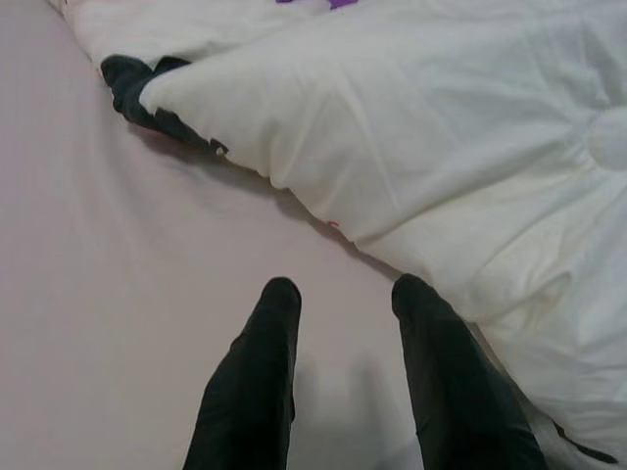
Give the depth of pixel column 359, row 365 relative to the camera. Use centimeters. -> Approx. 24.8 cm
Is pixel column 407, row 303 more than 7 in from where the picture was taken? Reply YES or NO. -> NO
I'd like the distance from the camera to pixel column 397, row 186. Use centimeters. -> Approx. 24.0 cm
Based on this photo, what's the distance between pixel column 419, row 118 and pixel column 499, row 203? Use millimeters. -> Approx. 67 mm
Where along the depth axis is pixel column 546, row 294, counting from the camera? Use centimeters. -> Approx. 21.2 cm
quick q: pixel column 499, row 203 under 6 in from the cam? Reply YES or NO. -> NO
